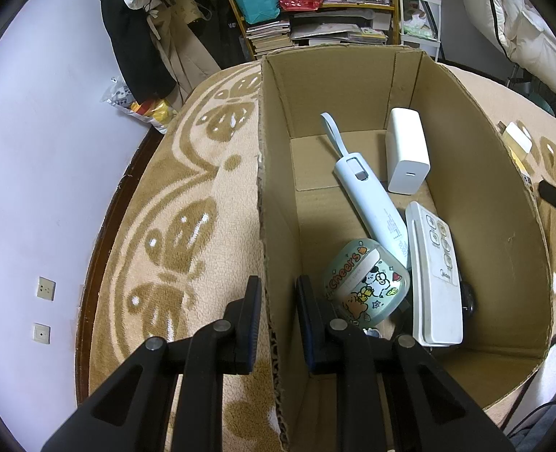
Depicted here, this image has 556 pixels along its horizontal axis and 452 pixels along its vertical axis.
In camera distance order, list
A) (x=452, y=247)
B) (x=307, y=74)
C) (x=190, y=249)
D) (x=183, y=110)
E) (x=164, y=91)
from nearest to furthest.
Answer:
(x=452, y=247)
(x=307, y=74)
(x=190, y=249)
(x=183, y=110)
(x=164, y=91)

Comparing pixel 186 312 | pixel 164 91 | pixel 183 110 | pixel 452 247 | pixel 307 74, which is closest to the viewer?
pixel 452 247

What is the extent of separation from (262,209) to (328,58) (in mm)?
152

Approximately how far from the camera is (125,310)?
0.223 meters

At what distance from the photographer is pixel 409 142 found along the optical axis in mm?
150

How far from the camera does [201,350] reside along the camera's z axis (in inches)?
2.44

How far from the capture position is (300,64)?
0.151 meters

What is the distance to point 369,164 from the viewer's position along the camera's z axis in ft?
0.675

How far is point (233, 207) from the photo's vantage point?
0.766ft

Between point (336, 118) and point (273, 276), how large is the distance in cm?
19.0

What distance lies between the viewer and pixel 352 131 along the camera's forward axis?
22.5 cm

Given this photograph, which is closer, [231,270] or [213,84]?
[231,270]

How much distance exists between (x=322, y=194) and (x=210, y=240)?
4.78 inches

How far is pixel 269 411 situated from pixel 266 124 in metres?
0.216

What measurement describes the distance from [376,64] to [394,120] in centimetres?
5.4

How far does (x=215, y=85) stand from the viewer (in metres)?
0.392

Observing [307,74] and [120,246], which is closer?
[307,74]

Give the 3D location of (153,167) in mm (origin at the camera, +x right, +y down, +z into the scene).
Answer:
(-207, -98, 322)

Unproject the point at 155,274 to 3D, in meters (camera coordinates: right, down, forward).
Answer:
(-0.145, 0.058, 0.233)

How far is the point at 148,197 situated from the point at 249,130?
177mm

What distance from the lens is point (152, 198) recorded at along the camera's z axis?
287 millimetres

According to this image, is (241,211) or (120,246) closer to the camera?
(241,211)

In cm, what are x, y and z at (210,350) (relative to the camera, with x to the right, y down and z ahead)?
(-2.2, 4.1, 6.3)
